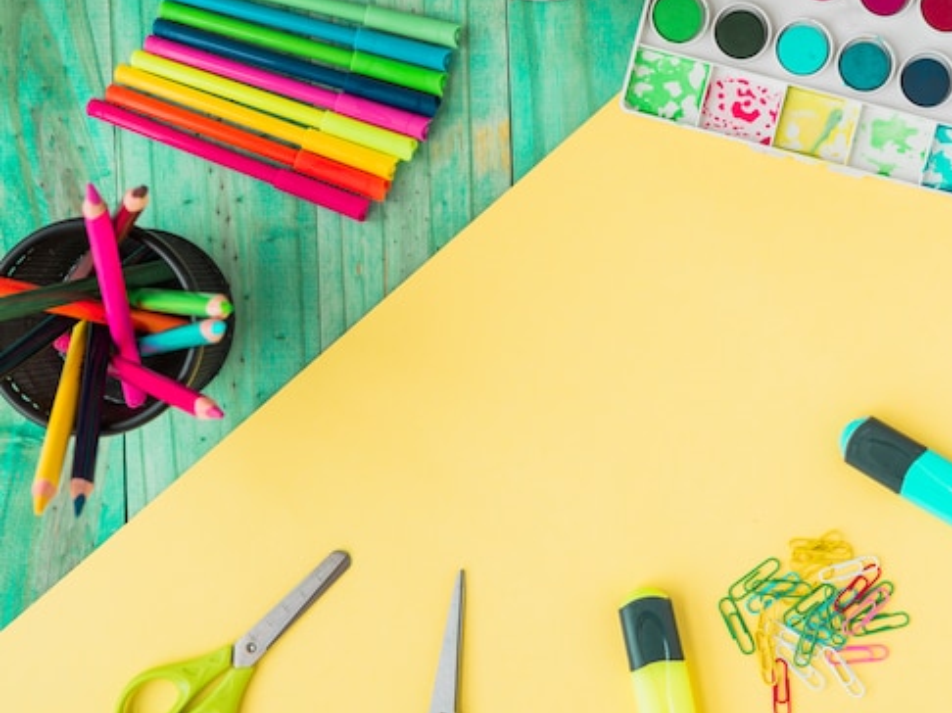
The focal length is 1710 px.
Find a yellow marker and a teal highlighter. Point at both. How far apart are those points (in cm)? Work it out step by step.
Yellow marker: pixel (279, 104), depth ≈ 86.3 cm
Teal highlighter: pixel (949, 492), depth ≈ 84.7 cm
Gap in the image plane ≈ 38.8 cm
Depth gap = 86.3 − 84.7 = 1.6 cm
Total distance = √(gap in the image plane² + depth gap²) = √(38.8² + 1.6²) = 38.8 cm
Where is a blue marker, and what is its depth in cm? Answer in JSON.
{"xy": [312, 26], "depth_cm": 86.9}
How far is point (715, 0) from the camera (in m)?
0.867
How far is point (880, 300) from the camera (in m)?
0.870
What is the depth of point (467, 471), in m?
0.871
